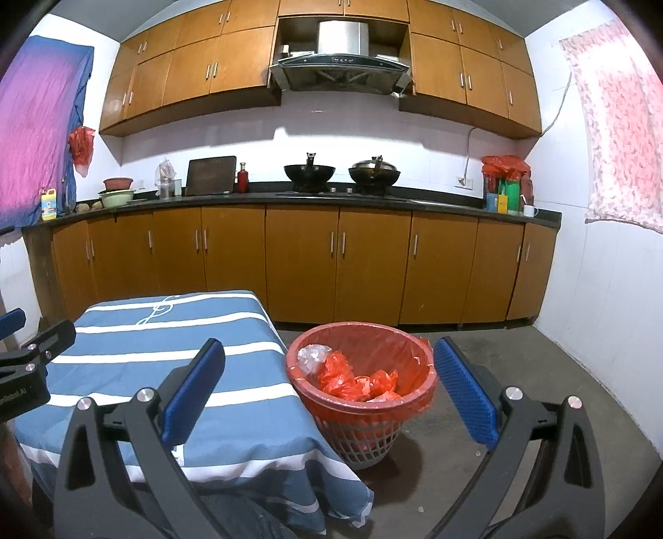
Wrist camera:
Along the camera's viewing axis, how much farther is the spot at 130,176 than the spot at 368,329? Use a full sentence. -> Relative to the camera, the spot at 130,176 is deeper than the spot at 368,329 by 1.14 m.
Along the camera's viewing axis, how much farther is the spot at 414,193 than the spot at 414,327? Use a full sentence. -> Relative to the camera, the spot at 414,193 is deeper than the spot at 414,327 by 0.24 m.
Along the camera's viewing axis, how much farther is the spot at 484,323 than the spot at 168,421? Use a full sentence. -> Relative to the camera, the spot at 484,323 is deeper than the spot at 168,421 by 1.44 m.
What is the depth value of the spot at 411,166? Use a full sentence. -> The depth of the spot at 411,166 is 1.70 m.
